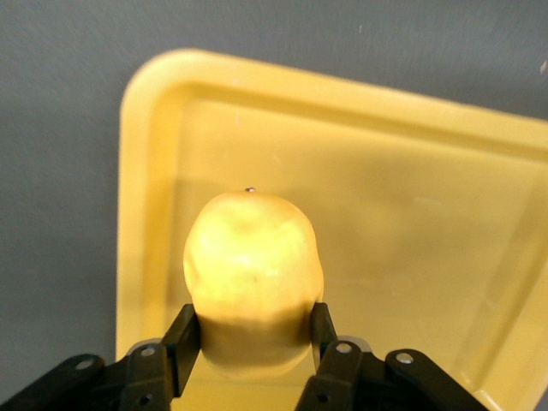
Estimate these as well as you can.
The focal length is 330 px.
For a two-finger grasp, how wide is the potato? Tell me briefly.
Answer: Looks like 5.9 centimetres.
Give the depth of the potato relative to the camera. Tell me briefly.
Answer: Estimated at 12.4 centimetres.
